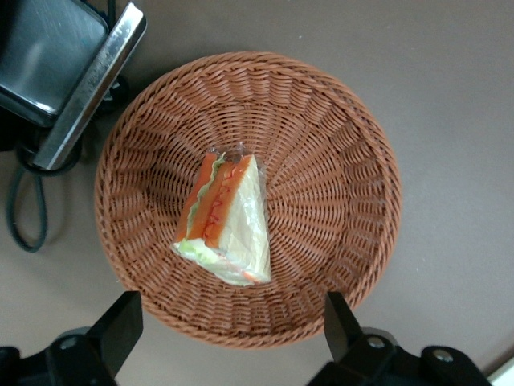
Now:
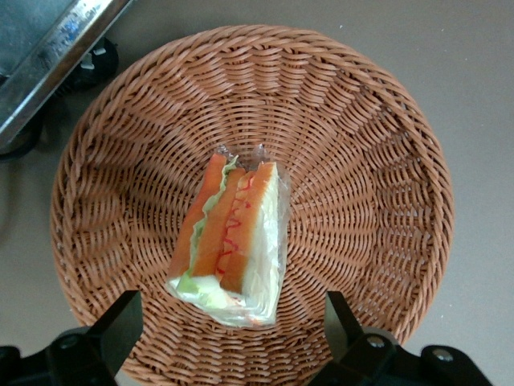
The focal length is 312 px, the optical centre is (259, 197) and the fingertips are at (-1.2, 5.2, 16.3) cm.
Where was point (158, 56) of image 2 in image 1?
[155, 87]
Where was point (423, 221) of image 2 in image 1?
[379, 190]
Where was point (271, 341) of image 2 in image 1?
[271, 296]
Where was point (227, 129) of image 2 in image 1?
[216, 132]
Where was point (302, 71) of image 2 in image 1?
[266, 82]
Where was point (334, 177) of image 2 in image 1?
[305, 161]
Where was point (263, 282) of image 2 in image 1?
[244, 244]
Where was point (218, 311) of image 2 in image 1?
[214, 267]
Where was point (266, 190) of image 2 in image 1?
[243, 178]
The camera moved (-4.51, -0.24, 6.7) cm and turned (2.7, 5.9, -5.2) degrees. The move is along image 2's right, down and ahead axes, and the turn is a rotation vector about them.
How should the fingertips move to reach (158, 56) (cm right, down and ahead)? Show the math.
Same point in image 1: (155, 87)
Lens distortion: small
Without the rotation = (155, 87) rotated by (-2.7, -5.9, 5.2) degrees = (130, 89)
Parallax in y = 89 − 56 = 33 px
Pixels from centre = 89 − 197 = -108 px
Depth = (focal length × move down − pixels from centre × move ahead) ÷ parallax = (312 × (-0.24) − (-108) × 6.7) ÷ 33 = (-74.88 − (-723.6)) ÷ 33 = 648.72 ÷ 33 = 19.7 cm
Right of the camera = (x − centre x) × depth ÷ focal length = (158 − 259) × 19.7 ÷ 312 = -6.4 cm
Down from the camera = (y − centre y) × depth ÷ focal length = (56 − 197) × 19.7 ÷ 312 = -8.9 cm
From the fingertips = (right, down, depth) − fingertips = (-6.4, -8.9, 19.7) − (-1.2, 5.2, 16.3) = (-5.2, -14.1, 3.4) cm
Between the fingers? no
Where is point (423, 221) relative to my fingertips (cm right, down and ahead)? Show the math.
Same point in image 1: (379, 190)
Lens distortion: small
Without the rotation = (379, 190) rotated by (-2.7, -5.9, 5.2) degrees = (343, 214)
Parallax in x = 343 − 423 = -80 px
Pixels from centre = 343 − 259 = 84 px
Depth = (focal length × move right − pixels from centre × move ahead) ÷ parallax = (312 × (-4.51) − 84 × 6.7) ÷ (-80) = (-1407.12 − 562.8) ÷ (-80) = -1969.92 ÷ (-80) = 24.6 cm
Right of the camera ≈ 13.1 cm
Down from the camera ≈ 1.9 cm
From the fingertips = (right, down, depth) − fingertips = (13.1, 1.9, 24.6) − (-1.2, 5.2, 16.3) = (14.3, -3.3, 8.3) cm
Between the fingers? no
